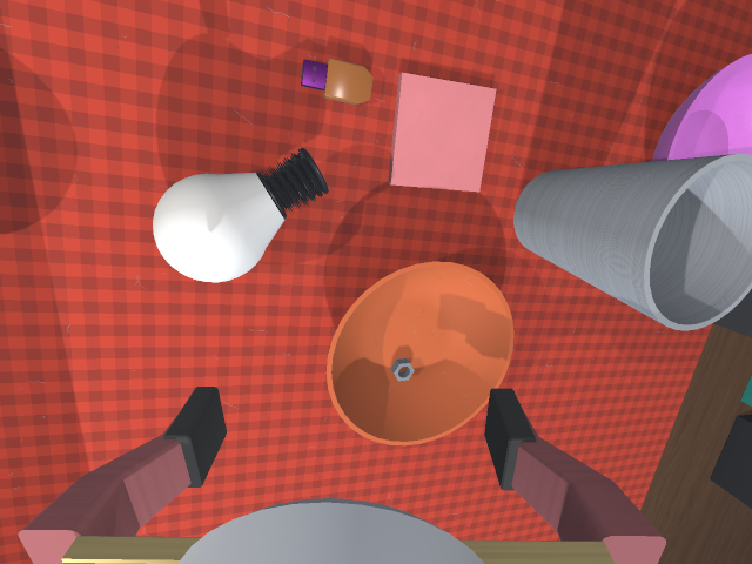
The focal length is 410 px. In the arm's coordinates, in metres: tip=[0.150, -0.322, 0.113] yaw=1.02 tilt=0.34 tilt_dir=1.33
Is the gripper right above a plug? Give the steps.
Plug: at (338, 80)
Spot straight below the gripper: (307, 303)
Offset right in the picture ≈ 0.022 m
Offset up in the picture ≈ 0.123 m
Picture right, in the arm's axes = (cos(yaw), sin(yaw)) = (cos(1.02), sin(1.02)) = (0.523, 0.852)
Picture up, in the arm's axes = (-sin(yaw), cos(yaw)) = (-0.852, 0.523)
Move = offset right × picture right + offset up × picture up = 0.022 × (0.523, 0.852) + 0.123 × (-0.852, 0.523) = (-0.093, 0.083) m
New position = tip + move = (0.150, -0.322) + (-0.093, 0.083) = (0.057, -0.239) m
Length of the move = √((-0.093)² + 0.083²) = 0.125 m
Lined up (within 0.02 m)? 0.125 ≥ 0.02, so no
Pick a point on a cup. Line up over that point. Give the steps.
Cup: at (626, 222)
Spot straight below the gripper: (307, 303)
Offset right in the picture ≈ 0.132 m
Offset up in the picture ≈ 0.058 m
Picture right, in the arm's axes = (cos(yaw), sin(yaw)) = (cos(1.02), sin(1.02)) = (0.523, 0.852)
Picture up, in the arm's axes = (-sin(yaw), cos(yaw)) = (-0.852, 0.523)
Move = offset right × picture right + offset up × picture up = 0.132 × (0.523, 0.852) + 0.058 × (-0.852, 0.523) = (0.020, 0.143) m
New position = tip + move = (0.150, -0.322) + (0.020, 0.143) = (0.170, -0.179) m
Length of the move = √(0.020² + 0.143²) = 0.144 m
Lined up before moving (within 0.02 m)? 0.144 ≥ 0.02, so no
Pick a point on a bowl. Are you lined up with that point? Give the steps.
Bowl: at (436, 341)
Spot straight below the gripper: (307, 303)
Offset right in the picture ≈ 0.087 m
Offset up in the picture ≈ -0.036 m
Picture right, in the arm's axes = (cos(yaw), sin(yaw)) = (cos(1.02), sin(1.02)) = (0.523, 0.852)
Picture up, in the arm's axes = (-sin(yaw), cos(yaw)) = (-0.852, 0.523)
Move = offset right × picture right + offset up × picture up = 0.087 × (0.523, 0.852) + (-0.036) × (-0.852, 0.523) = (0.076, 0.055) m
New position = tip + move = (0.150, -0.322) + (0.076, 0.055) = (0.226, -0.267) m
Length of the move = √(0.076² + 0.055²) = 0.094 m
Lined up (within 0.02 m)? 0.094 ≥ 0.02, so no
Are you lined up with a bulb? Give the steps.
Bulb: at (230, 216)
Spot straight below the gripper: (307, 303)
Offset right in the picture ≈ -0.036 m
Offset up in the picture ≈ 0.062 m
Picture right, in the arm's axes = (cos(yaw), sin(yaw)) = (cos(1.02), sin(1.02)) = (0.523, 0.852)
Picture up, in the arm's axes = (-sin(yaw), cos(yaw)) = (-0.852, 0.523)
Move = offset right × picture right + offset up × picture up = -0.036 × (0.523, 0.852) + 0.062 × (-0.852, 0.523) = (-0.072, 0.002) m
New position = tip + move = (0.150, -0.322) + (-0.072, 0.002) = (0.078, -0.320) m
Length of the move = √((-0.072)² + 0.002²) = 0.072 m
Lined up (within 0.02 m)? 0.072 ≥ 0.02, so no
